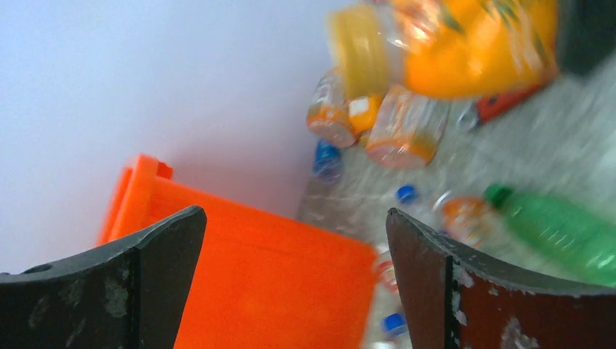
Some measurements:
Q: To guard the orange juice bottle at (411, 119) against a sideways collision with the green bottle at (561, 229), on which side of the orange juice bottle at (411, 119) should a bumper go, left or right?
A: right
Q: Using pixel coordinates with the origin at the top-left corner, does the green bottle at (561, 229) have a larger x value than the orange juice bottle at (411, 119)?
A: yes
